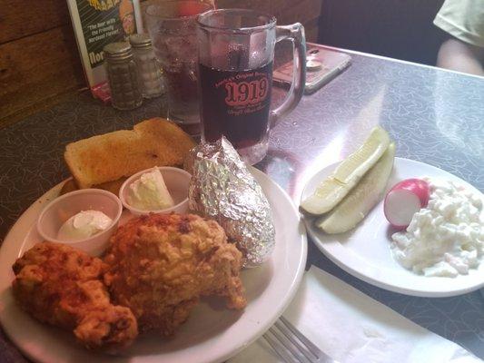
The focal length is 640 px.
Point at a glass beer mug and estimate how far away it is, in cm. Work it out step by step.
Location: (244, 76)
Edge pixels: (244, 11), (244, 160)
Size in the image = 160 − 11 = 149 px
True size ≈ 13.9 cm
Depth = focal length × true size / size in the image = 640 × 13.9 / 149 = 59.7 cm
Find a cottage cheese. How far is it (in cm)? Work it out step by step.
Location: (443, 232)
Edge pixels: (415, 272), (471, 191)
Size in the image = √((471 − 415)² + (272 − 191)²) = 98 px
True size ≈ 7.9 cm
Depth = focal length × true size / size in the image = 640 × 7.9 / 98 = 51.6 cm
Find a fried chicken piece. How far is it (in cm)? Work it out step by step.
Location: (172, 268)
Edge pixels: (104, 275), (241, 264)
Size in the image = √((241 − 104)² + (275 − 264)²) = 137 px
True size ≈ 9.9 cm
Depth = focal length × true size / size in the image = 640 × 9.9 / 137 = 46.2 cm
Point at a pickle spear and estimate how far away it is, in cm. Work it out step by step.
Location: (347, 174)
Edge pixels: (309, 212), (387, 132)
Size in the image = √((387 − 309)² + (212 − 132)²) = 112 px
True size ≈ 10.1 cm
Depth = focal length × true size / size in the image = 640 × 10.1 / 112 = 57.7 cm
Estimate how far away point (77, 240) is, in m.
0.505
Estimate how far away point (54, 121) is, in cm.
73.7
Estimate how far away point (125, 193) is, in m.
0.563
